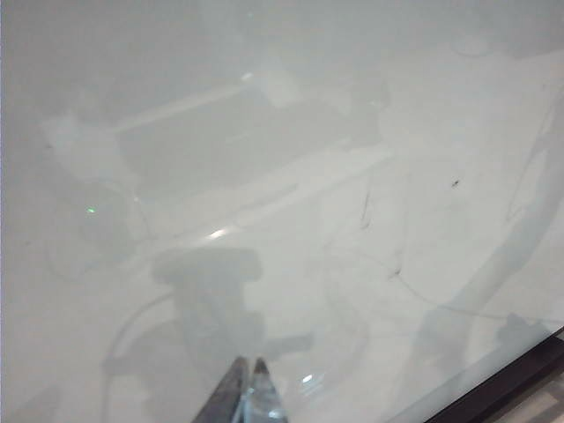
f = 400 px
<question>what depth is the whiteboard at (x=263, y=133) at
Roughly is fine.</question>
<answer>30 centimeters</answer>
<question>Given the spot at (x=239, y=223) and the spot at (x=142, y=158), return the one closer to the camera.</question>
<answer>the spot at (x=142, y=158)</answer>
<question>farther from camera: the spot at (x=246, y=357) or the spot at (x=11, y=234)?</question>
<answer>the spot at (x=246, y=357)</answer>
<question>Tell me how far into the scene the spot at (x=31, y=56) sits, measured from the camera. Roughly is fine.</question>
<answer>21 centimeters</answer>
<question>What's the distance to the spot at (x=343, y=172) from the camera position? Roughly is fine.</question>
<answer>35 centimeters</answer>
